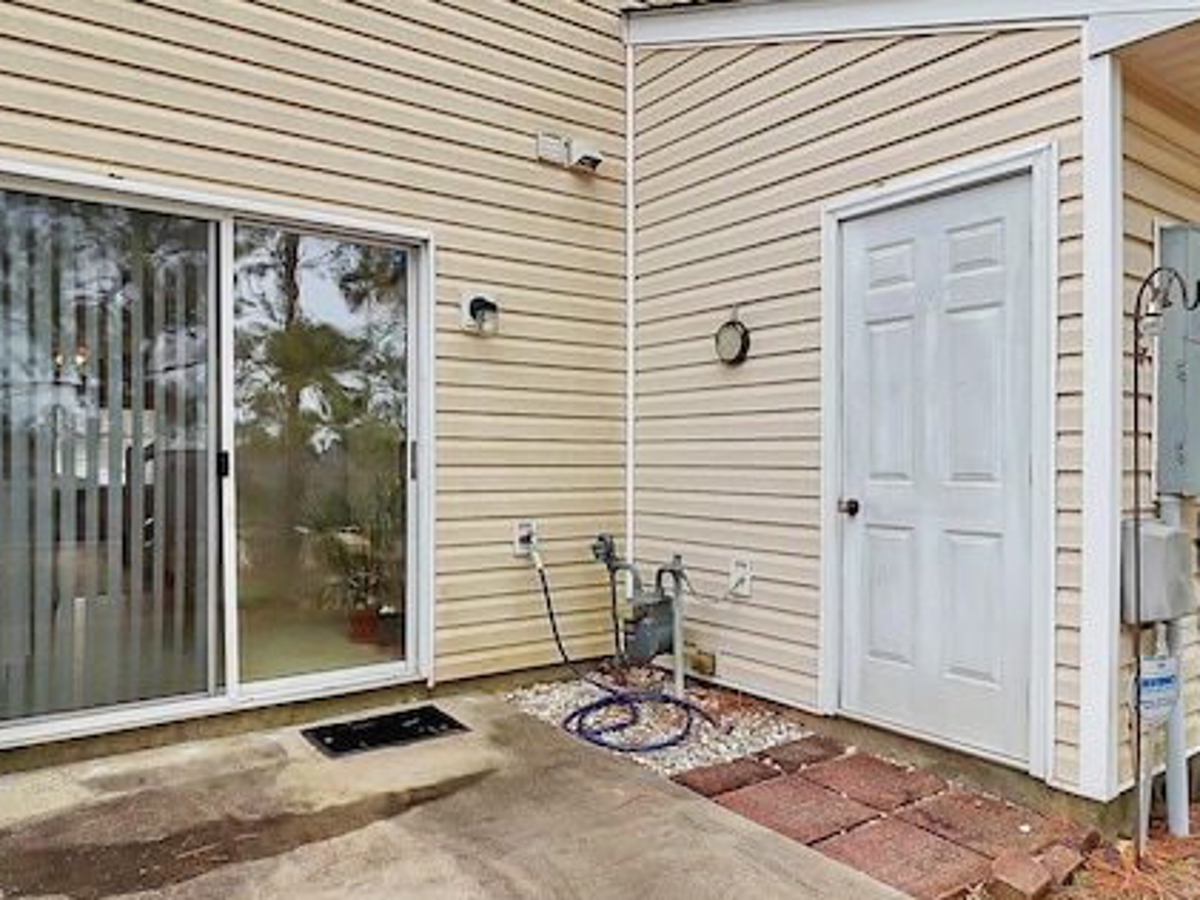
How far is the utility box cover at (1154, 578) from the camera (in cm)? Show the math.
Edges: (1150, 517), (1150, 625)
Physical span: about 36.2 cm
Span in the image = 625 - 517 = 108 px
Focal length: about 820 px
Distance from the camera = focal length * physical span / span in the image = 820 * 36.2 / 108 = 274.9 cm
